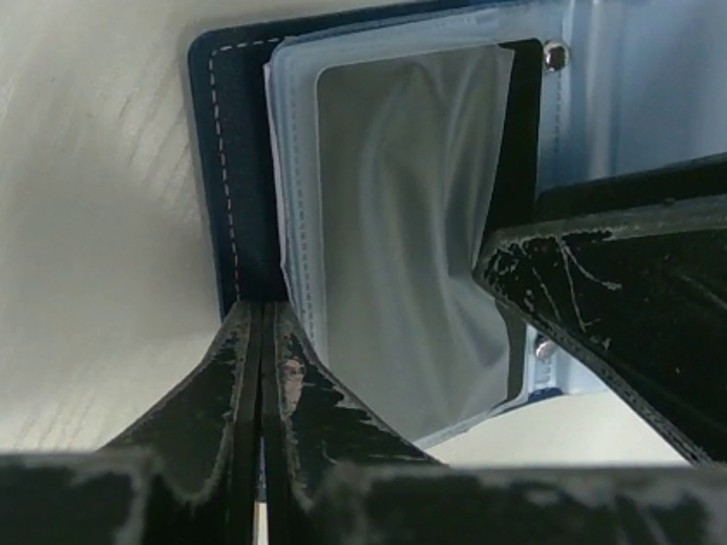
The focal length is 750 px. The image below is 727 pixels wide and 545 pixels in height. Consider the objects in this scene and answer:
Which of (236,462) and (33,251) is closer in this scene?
(236,462)

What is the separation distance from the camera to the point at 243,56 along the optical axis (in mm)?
133

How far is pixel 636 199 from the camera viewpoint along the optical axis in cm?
16.1

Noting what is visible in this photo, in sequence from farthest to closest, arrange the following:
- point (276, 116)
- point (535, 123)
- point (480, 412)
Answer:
1. point (480, 412)
2. point (535, 123)
3. point (276, 116)

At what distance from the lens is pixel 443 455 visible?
190 mm

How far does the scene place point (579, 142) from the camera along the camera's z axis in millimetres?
176

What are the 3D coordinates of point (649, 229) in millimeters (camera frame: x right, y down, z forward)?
(48, -8, 132)

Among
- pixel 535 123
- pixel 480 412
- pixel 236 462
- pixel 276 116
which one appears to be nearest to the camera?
pixel 236 462

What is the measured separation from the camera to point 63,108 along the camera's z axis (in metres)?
0.121

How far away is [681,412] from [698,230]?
1.24 inches

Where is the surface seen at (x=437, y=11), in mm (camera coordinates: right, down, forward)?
(14, -53, 150)

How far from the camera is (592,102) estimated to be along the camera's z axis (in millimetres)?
174

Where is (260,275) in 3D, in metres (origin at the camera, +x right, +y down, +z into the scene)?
(-0.021, 0.001, 0.149)

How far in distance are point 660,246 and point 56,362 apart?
0.360 ft

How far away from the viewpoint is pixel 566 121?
0.172 metres

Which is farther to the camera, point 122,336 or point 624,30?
point 624,30

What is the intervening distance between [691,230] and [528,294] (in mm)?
32

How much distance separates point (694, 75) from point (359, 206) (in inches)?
3.63

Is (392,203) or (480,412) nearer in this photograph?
(392,203)

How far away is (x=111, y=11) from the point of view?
0.120 meters

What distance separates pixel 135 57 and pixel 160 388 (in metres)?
0.066

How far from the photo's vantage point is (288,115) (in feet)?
0.455

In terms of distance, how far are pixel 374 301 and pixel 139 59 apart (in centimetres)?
7.0
